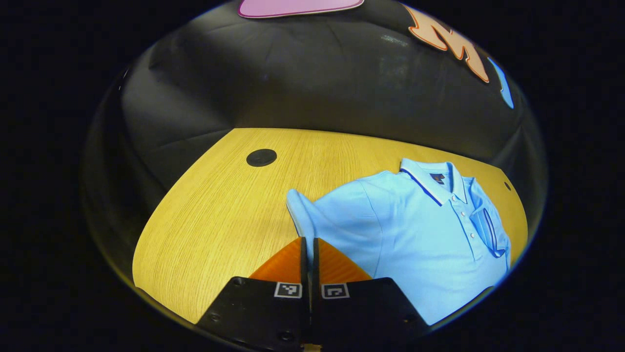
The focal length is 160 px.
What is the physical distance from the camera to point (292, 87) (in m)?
0.265

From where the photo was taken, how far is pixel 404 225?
160mm

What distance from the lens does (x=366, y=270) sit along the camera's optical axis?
0.397ft

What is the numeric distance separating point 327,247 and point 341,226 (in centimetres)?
4.8

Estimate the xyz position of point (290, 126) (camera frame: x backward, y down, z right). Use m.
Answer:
(-0.347, -0.140, -0.050)

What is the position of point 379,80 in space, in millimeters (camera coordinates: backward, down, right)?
(-235, -228, 138)

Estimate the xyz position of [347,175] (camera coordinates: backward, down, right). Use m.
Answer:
(-0.241, -0.006, 0.058)

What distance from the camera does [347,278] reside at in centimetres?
7.4

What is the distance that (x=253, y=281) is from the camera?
6.3 cm

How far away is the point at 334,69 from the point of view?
0.752 ft

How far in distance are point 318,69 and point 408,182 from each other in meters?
0.287

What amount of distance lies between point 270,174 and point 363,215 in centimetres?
14.9

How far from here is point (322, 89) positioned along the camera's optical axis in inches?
10.55

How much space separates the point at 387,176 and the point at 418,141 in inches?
8.88

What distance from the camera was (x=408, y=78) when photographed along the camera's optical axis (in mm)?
213

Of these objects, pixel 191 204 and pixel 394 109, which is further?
pixel 394 109

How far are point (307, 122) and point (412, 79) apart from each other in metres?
0.272

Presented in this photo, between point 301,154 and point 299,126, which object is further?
point 299,126

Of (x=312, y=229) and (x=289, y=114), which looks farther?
(x=289, y=114)

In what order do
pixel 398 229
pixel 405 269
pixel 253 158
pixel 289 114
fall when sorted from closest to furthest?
pixel 405 269 < pixel 398 229 < pixel 253 158 < pixel 289 114

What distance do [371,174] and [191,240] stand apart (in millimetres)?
286

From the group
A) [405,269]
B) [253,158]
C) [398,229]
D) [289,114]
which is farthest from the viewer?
[289,114]

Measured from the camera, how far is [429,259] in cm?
11.5
